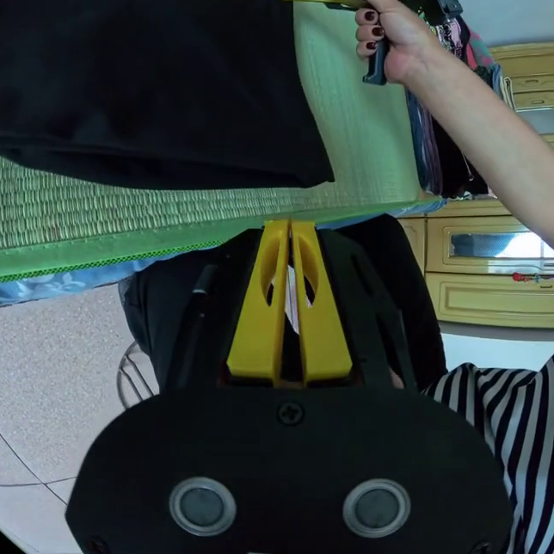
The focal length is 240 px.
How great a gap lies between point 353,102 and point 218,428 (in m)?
0.538

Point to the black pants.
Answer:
(98,60)

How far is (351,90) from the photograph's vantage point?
38.1cm

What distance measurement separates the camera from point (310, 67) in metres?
0.282

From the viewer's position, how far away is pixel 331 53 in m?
0.319

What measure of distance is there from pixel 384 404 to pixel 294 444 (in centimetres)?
2.3

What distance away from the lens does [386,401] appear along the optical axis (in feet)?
0.176

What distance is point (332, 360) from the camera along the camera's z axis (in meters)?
0.070

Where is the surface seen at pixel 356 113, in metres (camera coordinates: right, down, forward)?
(0.163, -0.328, 0.403)

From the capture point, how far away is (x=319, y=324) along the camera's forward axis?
7.8cm

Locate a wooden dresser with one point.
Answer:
[528,258]

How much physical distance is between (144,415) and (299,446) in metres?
0.038

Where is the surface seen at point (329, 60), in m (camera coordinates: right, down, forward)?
(0.094, -0.388, 0.317)

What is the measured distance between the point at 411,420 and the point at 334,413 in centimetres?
2.0

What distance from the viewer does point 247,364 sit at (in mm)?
69

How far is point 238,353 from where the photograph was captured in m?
0.071
